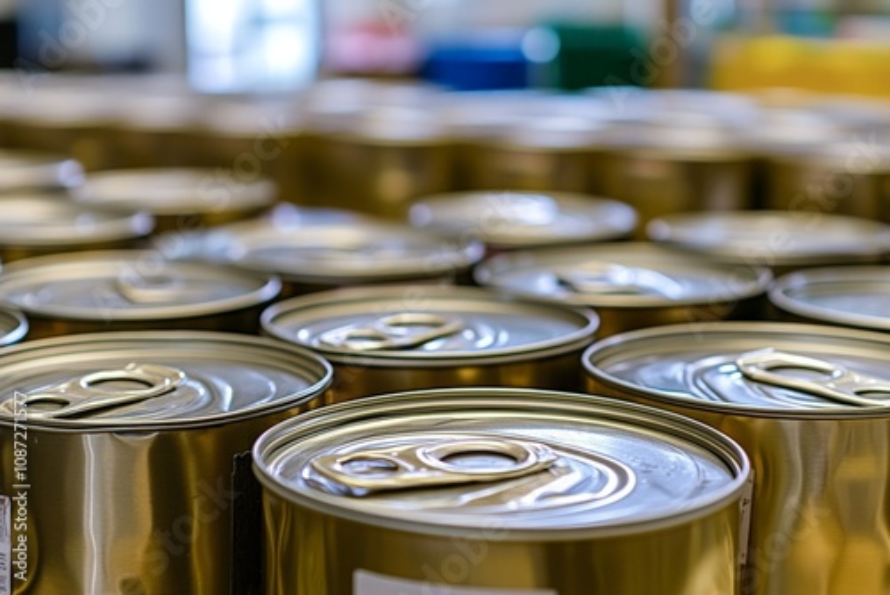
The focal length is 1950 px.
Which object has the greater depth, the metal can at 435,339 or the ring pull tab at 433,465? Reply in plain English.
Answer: The metal can.
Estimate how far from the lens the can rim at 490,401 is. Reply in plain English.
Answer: 350 mm, roughly.
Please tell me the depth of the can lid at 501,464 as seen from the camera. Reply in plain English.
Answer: Roughly 324 mm from the viewpoint.
